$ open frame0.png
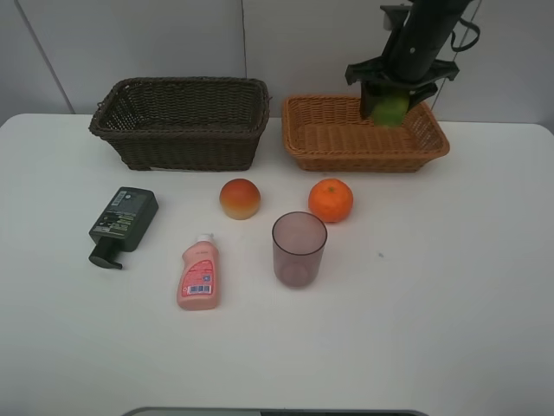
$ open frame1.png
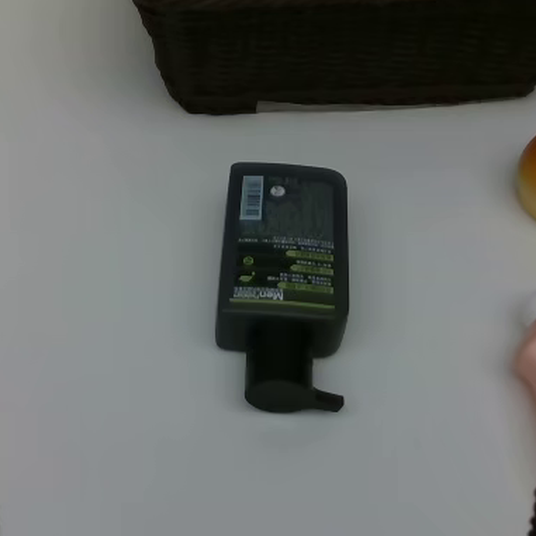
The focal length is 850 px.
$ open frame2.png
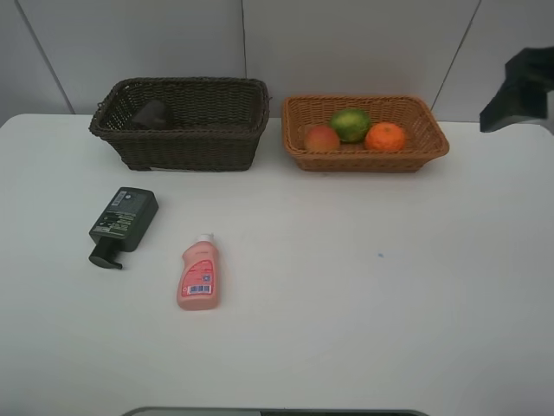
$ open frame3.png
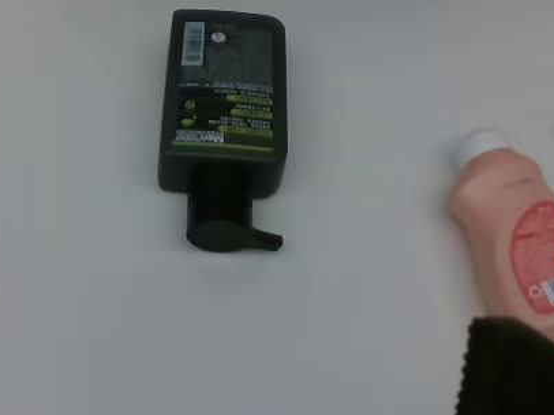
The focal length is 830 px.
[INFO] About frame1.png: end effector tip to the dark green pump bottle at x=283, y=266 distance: 30 centimetres
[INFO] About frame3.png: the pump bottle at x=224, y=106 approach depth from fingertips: 29 centimetres
